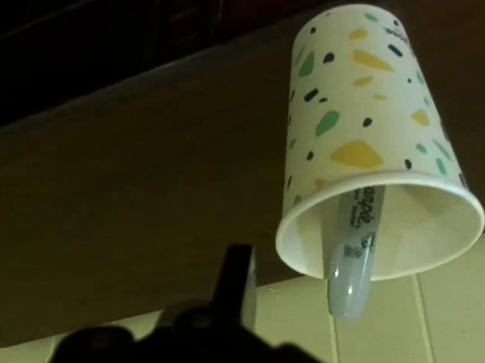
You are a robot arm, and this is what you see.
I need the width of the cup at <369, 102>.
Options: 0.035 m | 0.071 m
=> 0.071 m
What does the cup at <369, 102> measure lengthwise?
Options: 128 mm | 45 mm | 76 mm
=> 128 mm
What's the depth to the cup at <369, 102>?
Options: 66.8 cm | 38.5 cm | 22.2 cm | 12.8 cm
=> 22.2 cm
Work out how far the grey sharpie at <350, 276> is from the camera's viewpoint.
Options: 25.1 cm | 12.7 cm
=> 25.1 cm
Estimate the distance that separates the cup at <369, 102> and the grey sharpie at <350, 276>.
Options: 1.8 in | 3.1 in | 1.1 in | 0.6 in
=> 3.1 in
